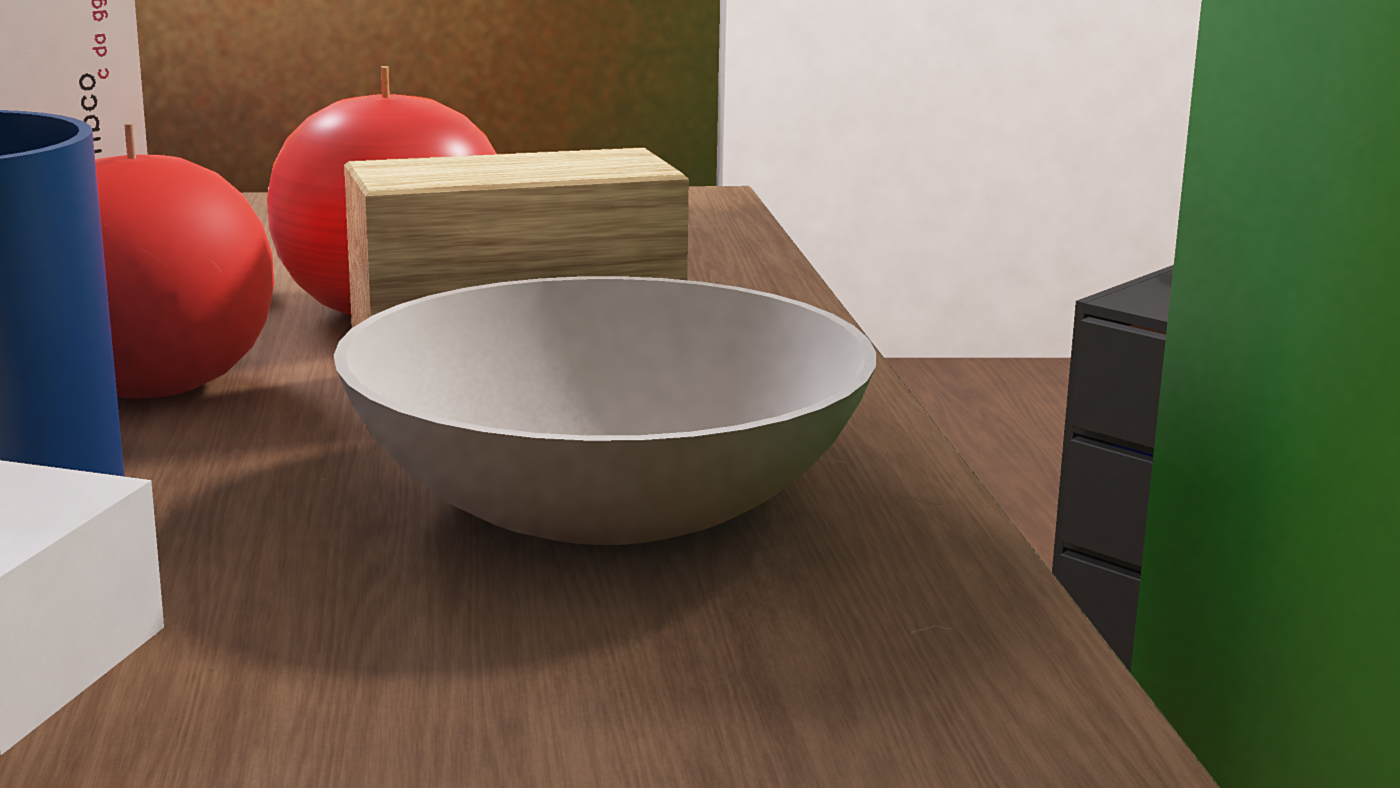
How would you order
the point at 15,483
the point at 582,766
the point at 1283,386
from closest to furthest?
the point at 582,766
the point at 15,483
the point at 1283,386

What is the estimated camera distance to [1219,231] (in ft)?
2.77

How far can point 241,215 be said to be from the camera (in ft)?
1.75

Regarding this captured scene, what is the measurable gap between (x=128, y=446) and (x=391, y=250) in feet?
0.30

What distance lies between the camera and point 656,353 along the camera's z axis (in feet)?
1.71

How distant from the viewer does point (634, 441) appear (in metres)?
0.40

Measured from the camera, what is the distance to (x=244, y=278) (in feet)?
1.73

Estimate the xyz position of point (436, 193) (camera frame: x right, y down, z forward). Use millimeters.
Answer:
(-75, -57, 515)

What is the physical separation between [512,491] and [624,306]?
0.12m

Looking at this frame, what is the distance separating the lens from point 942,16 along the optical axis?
2.97 m

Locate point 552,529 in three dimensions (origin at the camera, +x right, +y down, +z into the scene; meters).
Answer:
(-0.035, 0.032, 0.427)

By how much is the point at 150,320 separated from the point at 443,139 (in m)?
0.13

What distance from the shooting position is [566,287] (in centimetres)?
52.3

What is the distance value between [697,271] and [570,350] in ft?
0.60

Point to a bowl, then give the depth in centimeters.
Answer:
(605, 386), 51.8 centimeters

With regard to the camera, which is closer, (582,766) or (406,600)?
(582,766)

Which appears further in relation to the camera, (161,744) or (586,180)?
(586,180)

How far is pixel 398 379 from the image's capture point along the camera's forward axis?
483mm
